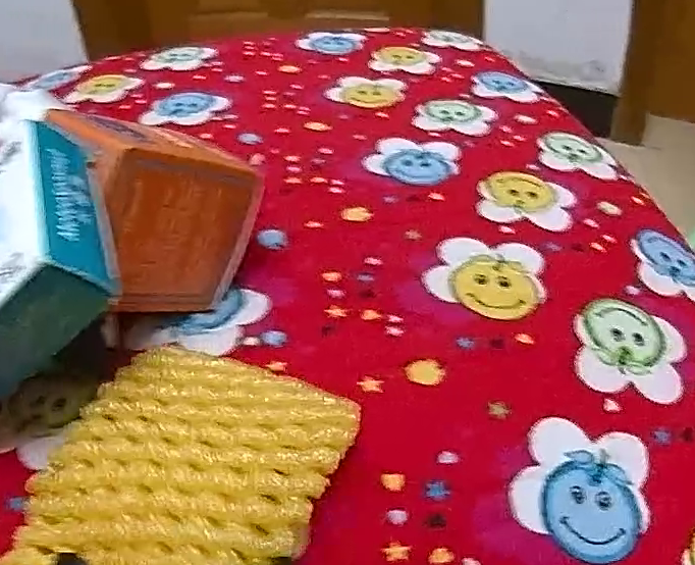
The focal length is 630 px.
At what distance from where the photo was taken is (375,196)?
0.730 feet

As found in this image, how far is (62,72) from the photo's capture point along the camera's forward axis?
0.337 metres

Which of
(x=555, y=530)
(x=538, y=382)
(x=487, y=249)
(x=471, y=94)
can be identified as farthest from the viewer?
(x=471, y=94)

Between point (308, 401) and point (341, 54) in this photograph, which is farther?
point (341, 54)

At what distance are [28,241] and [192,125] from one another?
0.178 meters

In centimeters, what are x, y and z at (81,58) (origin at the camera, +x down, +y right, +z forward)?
(-61.9, -65.4, 149.2)

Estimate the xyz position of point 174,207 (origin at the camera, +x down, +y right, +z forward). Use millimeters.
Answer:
(-19, -42, 154)

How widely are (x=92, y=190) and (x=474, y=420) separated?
0.337 feet

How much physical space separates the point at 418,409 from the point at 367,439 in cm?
1.5

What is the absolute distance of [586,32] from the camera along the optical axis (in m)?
1.355

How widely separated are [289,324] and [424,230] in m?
0.061

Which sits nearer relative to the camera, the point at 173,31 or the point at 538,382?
the point at 538,382

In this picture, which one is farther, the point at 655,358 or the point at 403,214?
the point at 403,214

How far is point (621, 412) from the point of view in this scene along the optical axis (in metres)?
0.152

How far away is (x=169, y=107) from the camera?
11.35 inches

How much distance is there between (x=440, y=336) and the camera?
17.0 cm

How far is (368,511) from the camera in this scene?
0.130 metres

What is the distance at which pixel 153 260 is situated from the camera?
0.156 m

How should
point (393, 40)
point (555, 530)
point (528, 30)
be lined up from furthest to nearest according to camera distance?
point (528, 30), point (393, 40), point (555, 530)

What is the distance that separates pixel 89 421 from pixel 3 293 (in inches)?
1.42

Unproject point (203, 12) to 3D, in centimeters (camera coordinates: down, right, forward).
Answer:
(-75.3, -34.5, 159.7)

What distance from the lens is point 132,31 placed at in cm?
155.3

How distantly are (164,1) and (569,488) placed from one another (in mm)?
1735
